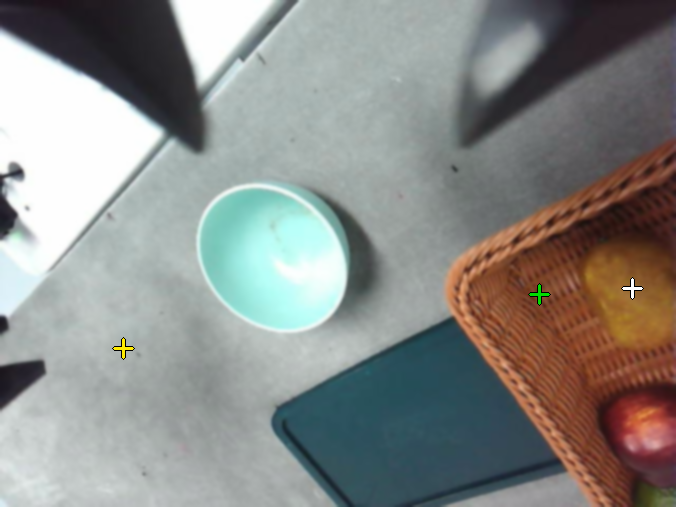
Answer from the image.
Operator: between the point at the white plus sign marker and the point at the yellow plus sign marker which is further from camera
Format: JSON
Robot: {"answer": "point at the yellow plus sign marker"}
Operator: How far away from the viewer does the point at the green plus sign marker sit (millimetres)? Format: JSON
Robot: {"answer_mm": 343}
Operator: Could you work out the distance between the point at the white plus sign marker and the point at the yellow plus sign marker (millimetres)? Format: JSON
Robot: {"answer_mm": 483}
